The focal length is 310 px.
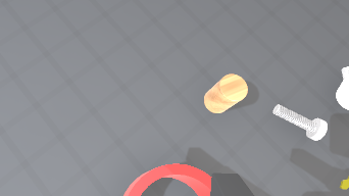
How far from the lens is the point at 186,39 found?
366mm

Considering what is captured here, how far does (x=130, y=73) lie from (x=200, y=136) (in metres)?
0.100

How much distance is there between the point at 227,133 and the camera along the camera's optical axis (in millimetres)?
344

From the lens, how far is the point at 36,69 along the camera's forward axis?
1.031ft

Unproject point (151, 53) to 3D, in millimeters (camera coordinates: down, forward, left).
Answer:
(-51, 350, 26)

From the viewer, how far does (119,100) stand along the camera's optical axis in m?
0.326

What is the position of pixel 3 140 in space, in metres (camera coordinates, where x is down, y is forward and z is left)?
(0.042, 0.287, 0.168)

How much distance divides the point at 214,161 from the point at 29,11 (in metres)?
0.263

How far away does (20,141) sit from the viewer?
0.954 ft

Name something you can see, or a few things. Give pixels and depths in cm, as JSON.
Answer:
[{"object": "bolt", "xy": [310, 126], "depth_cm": 34.9}, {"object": "cylinder", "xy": [226, 93], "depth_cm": 30.2}]

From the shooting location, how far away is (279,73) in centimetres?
37.9

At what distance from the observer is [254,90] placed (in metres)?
0.366

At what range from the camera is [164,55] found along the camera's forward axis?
35.3cm
